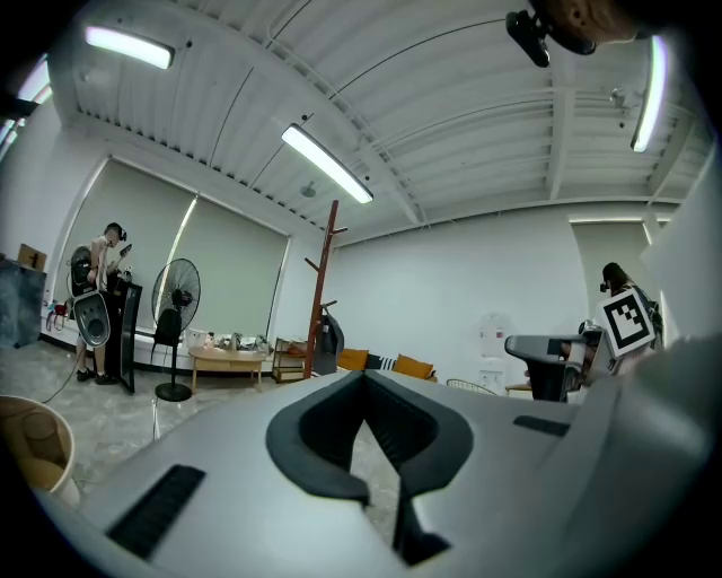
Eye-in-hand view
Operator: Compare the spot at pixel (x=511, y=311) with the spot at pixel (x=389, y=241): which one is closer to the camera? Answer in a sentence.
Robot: Between the spot at pixel (x=511, y=311) and the spot at pixel (x=389, y=241), the one more in the foreground is the spot at pixel (x=511, y=311).
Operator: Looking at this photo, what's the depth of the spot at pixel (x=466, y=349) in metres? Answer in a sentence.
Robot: Along the camera's viewing axis, the spot at pixel (x=466, y=349) is 1.74 metres out.
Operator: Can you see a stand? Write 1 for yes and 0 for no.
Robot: 1
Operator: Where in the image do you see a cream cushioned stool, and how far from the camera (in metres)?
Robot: The camera can't see the cream cushioned stool from here.
